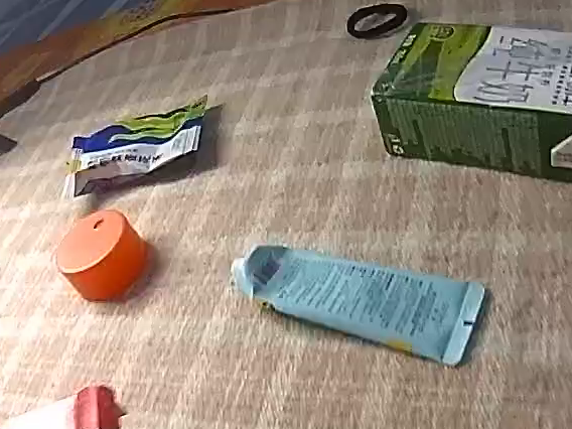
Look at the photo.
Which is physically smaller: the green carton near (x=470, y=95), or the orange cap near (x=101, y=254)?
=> the orange cap
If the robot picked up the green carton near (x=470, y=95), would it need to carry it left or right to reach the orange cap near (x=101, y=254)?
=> left
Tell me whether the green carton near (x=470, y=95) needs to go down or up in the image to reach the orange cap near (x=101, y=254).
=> down
